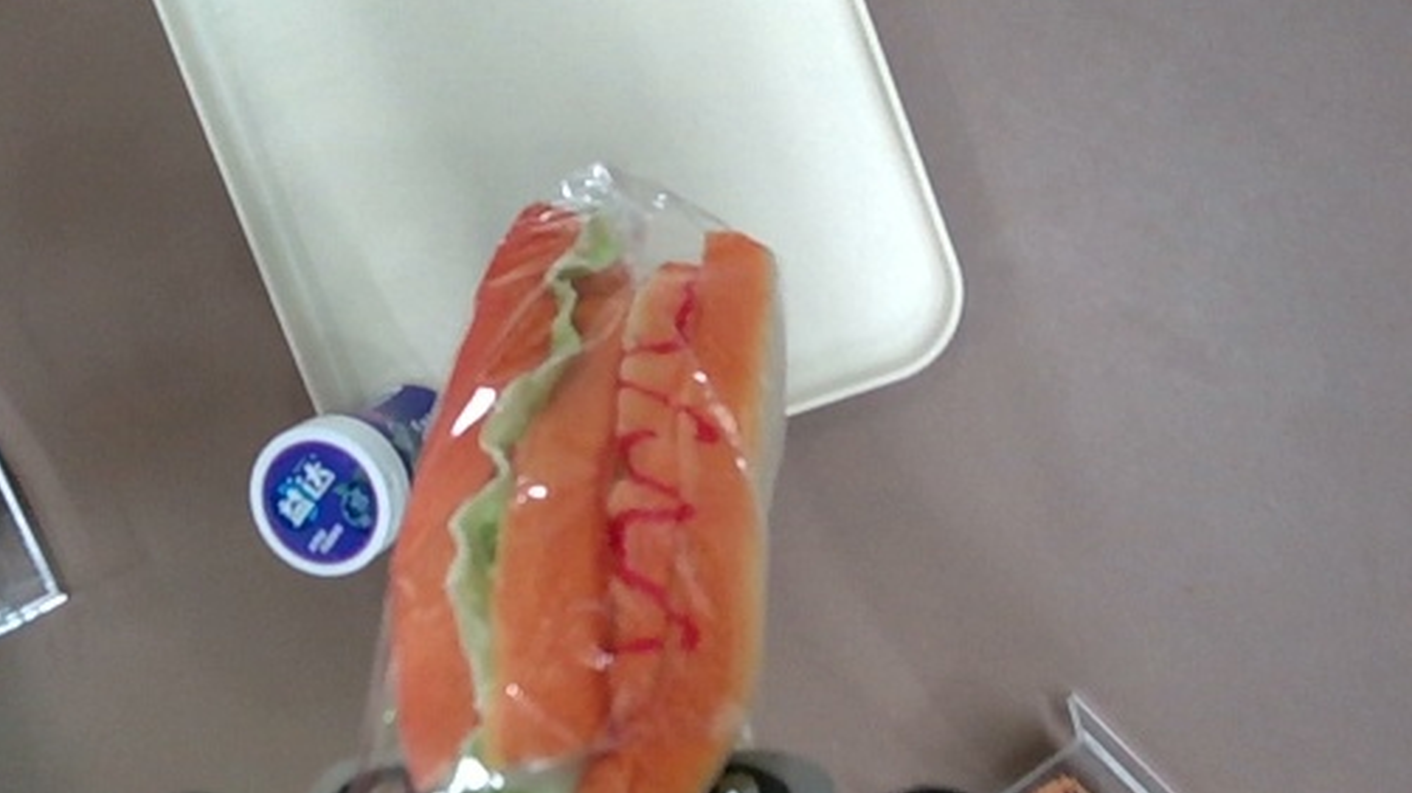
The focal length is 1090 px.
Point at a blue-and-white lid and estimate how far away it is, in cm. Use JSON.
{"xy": [327, 493], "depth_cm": 37.9}
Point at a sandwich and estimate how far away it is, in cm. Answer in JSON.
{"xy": [594, 549], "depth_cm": 13.7}
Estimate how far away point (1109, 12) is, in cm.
38.3
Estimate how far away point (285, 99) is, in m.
0.449
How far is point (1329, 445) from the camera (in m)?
0.390
